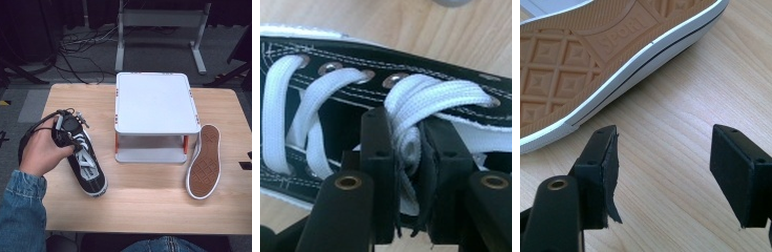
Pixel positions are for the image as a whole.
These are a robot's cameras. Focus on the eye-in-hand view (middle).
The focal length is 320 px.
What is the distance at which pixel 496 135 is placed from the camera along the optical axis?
0.130 metres

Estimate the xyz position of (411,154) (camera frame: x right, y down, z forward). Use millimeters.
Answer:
(9, 10, 113)

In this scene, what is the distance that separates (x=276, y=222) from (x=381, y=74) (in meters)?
0.162

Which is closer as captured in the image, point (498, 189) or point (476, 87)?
point (498, 189)

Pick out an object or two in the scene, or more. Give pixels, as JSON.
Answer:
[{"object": "white laces", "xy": [435, 95]}]

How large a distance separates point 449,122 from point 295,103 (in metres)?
0.078

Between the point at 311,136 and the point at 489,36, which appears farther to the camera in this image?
the point at 489,36

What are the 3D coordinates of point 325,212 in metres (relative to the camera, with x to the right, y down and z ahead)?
(-0.013, 0.019, 0.067)

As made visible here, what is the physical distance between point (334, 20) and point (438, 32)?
0.263 feet

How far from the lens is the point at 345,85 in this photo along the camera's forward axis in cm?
14.8

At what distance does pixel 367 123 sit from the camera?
0.355ft

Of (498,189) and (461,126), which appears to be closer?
(498,189)

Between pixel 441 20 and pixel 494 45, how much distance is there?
0.140 feet

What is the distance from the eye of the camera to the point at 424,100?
0.119m

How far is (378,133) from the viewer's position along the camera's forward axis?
0.323ft

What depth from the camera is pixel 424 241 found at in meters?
0.233

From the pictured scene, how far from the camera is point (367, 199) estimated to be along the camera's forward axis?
0.072 meters

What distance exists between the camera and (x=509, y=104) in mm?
128
